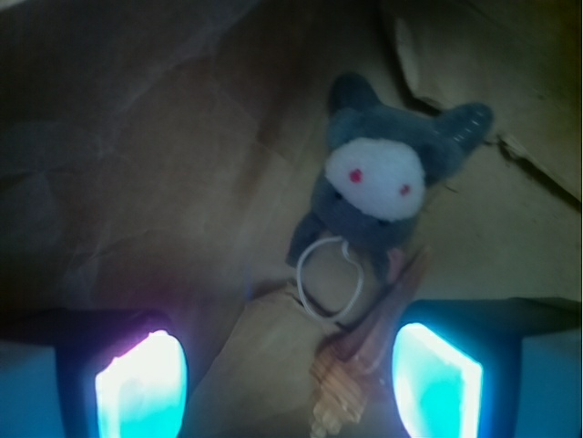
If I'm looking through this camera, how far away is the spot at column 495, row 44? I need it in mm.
118 millimeters
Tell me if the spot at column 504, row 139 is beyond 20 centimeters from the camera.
No
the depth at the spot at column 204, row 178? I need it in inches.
5.2 inches
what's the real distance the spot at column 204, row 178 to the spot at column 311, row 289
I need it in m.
0.069 meters
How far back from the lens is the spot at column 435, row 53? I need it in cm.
12.2 centimeters
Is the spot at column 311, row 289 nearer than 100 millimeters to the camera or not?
No
